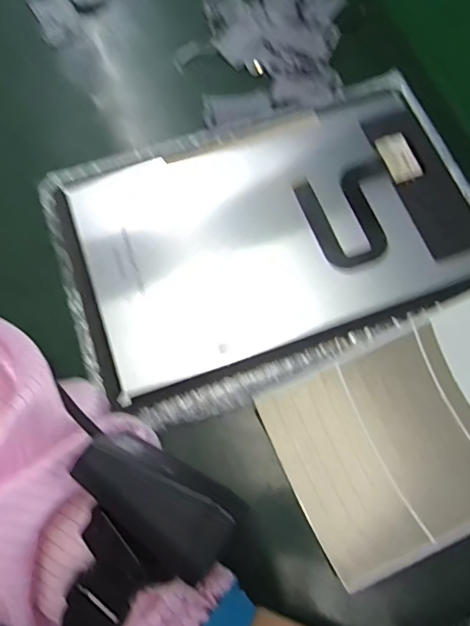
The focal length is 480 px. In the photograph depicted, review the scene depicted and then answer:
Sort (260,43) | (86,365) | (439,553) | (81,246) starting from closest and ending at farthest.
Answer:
(439,553) < (86,365) < (81,246) < (260,43)

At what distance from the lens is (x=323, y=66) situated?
1.202 ft

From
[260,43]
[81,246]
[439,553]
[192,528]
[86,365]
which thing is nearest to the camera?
[192,528]

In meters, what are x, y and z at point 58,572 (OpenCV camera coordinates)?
(-0.073, 0.107, 0.198)

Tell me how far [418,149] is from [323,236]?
9.7 centimetres

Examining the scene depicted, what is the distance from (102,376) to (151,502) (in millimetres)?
102

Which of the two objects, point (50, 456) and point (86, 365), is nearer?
point (50, 456)

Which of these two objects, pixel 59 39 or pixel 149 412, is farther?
pixel 59 39

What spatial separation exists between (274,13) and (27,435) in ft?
1.18

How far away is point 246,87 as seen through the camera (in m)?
0.37

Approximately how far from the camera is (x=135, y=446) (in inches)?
8.11

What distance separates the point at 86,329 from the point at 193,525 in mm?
145

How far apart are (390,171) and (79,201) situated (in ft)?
0.67

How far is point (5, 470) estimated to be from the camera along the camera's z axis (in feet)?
0.62

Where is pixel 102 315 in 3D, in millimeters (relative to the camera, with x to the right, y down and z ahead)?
(-79, 2, 290)

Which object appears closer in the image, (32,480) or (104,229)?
(32,480)

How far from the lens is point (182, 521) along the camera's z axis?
7.32 inches

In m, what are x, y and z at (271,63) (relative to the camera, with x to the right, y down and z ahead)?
(0.028, -0.189, 0.372)

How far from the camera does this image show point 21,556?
17.7 centimetres

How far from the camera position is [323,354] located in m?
0.28

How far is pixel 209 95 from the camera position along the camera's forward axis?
0.36 meters

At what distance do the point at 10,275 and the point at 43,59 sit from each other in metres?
0.19

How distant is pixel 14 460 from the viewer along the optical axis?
0.19 metres
